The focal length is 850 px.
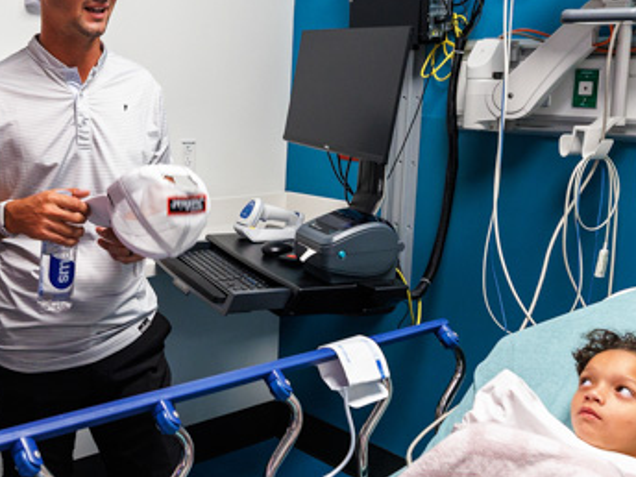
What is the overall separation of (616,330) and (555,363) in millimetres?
141

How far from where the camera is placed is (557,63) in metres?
2.29

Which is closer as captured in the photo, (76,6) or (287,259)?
(76,6)

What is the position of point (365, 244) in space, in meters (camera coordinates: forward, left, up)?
(2.35, -0.12, -0.01)

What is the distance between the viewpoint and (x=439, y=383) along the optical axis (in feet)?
9.48

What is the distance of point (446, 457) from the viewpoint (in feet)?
4.19

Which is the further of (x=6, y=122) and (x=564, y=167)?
(x=564, y=167)

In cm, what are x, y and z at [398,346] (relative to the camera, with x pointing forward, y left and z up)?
(304, -27, -37)

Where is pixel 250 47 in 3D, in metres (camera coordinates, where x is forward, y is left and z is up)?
(3.12, 0.25, 0.71)

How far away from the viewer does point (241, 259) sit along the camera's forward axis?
2462mm

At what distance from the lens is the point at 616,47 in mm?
2230

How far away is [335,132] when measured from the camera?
258cm

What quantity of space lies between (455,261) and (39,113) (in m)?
1.47

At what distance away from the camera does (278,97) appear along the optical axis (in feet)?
10.7

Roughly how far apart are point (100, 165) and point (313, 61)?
1.05 metres

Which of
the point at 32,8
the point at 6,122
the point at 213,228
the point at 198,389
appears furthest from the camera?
the point at 213,228

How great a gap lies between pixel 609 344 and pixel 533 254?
85 cm

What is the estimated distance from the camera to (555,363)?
73.1 inches

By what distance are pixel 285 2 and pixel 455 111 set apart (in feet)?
3.06

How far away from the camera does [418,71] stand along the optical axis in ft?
9.17

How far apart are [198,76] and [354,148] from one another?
0.78m

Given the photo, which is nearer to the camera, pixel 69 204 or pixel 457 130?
pixel 69 204

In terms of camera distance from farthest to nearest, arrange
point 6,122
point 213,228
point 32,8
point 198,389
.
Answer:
point 213,228
point 32,8
point 6,122
point 198,389
